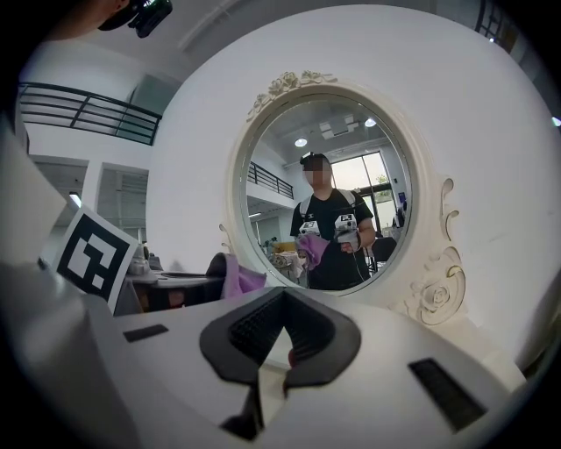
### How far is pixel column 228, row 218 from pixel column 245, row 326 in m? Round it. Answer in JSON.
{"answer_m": 0.37}

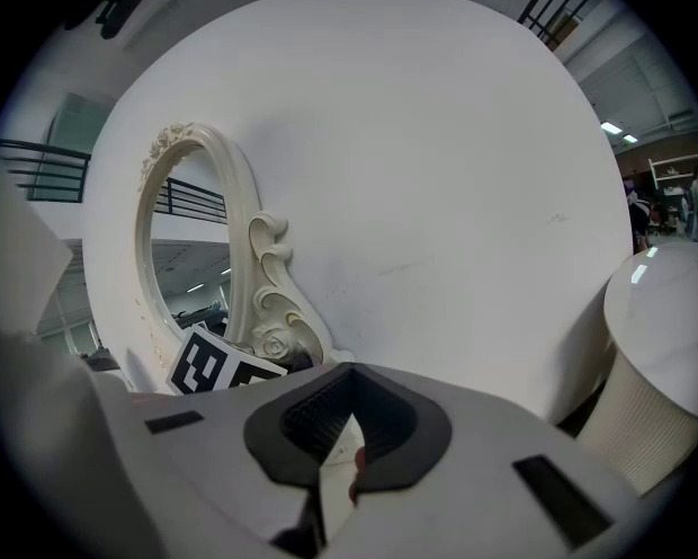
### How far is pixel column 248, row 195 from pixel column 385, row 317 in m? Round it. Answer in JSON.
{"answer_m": 0.34}

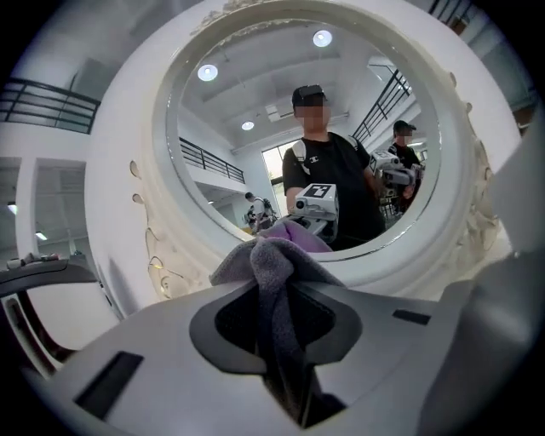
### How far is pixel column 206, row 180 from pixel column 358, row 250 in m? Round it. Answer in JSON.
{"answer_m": 4.17}

